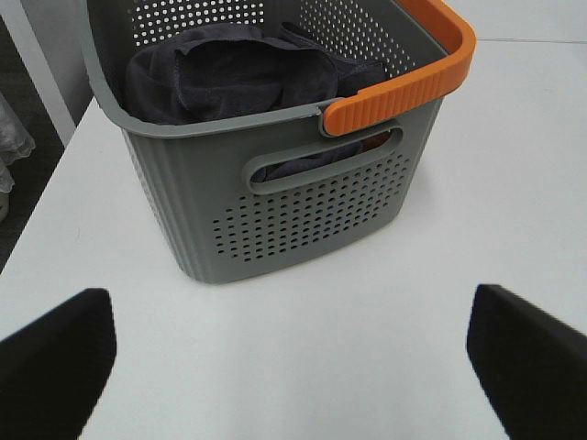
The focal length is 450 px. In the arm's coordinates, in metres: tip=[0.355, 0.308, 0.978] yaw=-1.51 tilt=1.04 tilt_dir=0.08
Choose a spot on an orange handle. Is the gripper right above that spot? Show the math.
Orange handle: pixel (413, 87)
Spot straight below the gripper: below the picture
Gap right in the picture ≈ 0.078 m
Gap up in the picture ≈ 0.188 m
Picture right, in the arm's axes = (cos(yaw), sin(yaw)) = (cos(-1.51), sin(-1.51)) = (0.061, -0.998)
Picture up, in the arm's axes = (-sin(yaw), cos(yaw)) = (0.998, 0.061)
Move = gap right × picture right + gap up × picture up = 0.078 × (0.061, -0.998) + 0.188 × (0.998, 0.061) = (0.192, -0.066) m
Goal = tip + move = (0.355, 0.308) + (0.192, -0.066) = (0.547, 0.242) m
Distance to move = √(0.192² + (-0.066)²) = 0.203 m
Lined up (within 0.02 m)? 0.203 ≥ 0.02, so no
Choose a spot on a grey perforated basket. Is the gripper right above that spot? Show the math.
Grey perforated basket: pixel (303, 211)
Spot straight below the gripper: below the picture
Gap right in the picture ≈ 0.009 m
Gap up in the picture ≈ 0.164 m
Picture right, in the arm's axes = (cos(yaw), sin(yaw)) = (cos(-1.51), sin(-1.51)) = (0.061, -0.998)
Picture up, in the arm's axes = (-sin(yaw), cos(yaw)) = (0.998, 0.061)
Move = gap right × picture right + gap up × picture up = 0.009 × (0.061, -0.998) + 0.164 × (0.998, 0.061) = (0.164, 0.001) m
Goal = tip + move = (0.355, 0.308) + (0.164, 0.001) = (0.519, 0.309) m
Distance to move = √(0.164² + 0.001²) = 0.164 m
Lined up (within 0.02 m)? 0.164 ≥ 0.02, so no
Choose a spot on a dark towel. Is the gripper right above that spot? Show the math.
Dark towel: pixel (234, 74)
Spot straight below the gripper: below the picture
Gap right in the picture ≈ -0.056 m
Gap up in the picture ≈ 0.322 m
Picture right, in the arm's axes = (cos(yaw), sin(yaw)) = (cos(-1.51), sin(-1.51)) = (0.061, -0.998)
Picture up, in the arm's axes = (-sin(yaw), cos(yaw)) = (0.998, 0.061)
Move = gap right × picture right + gap up × picture up = -0.056 × (0.061, -0.998) + 0.322 × (0.998, 0.061) = (0.318, 0.076) m
Goal = tip + move = (0.355, 0.308) + (0.318, 0.076) = (0.673, 0.384) m
Distance to move = √(0.318² + 0.076²) = 0.327 m
Lined up (within 0.02 m)? 0.327 ≥ 0.02, so no
